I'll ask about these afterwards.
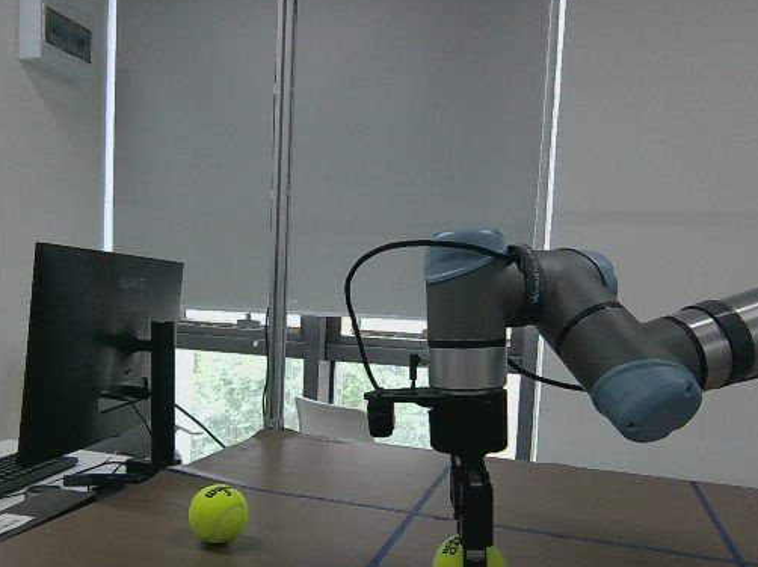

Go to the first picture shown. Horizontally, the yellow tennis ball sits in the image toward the left.
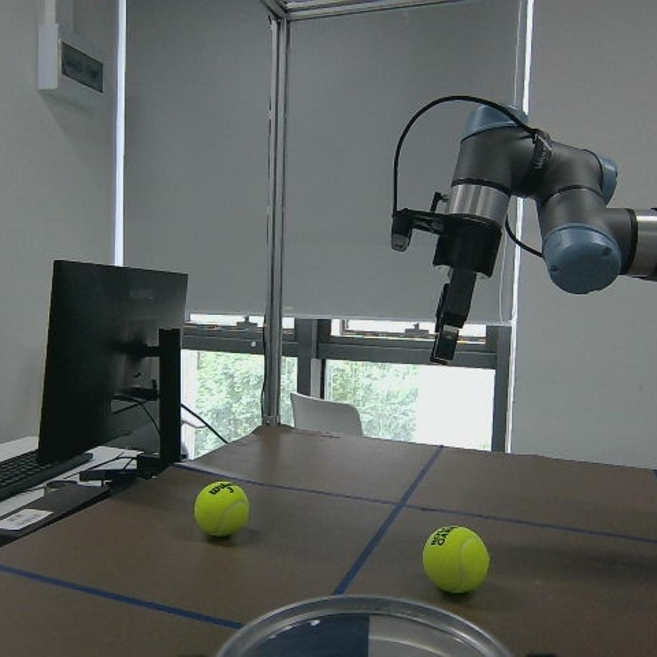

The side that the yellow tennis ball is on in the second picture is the right.
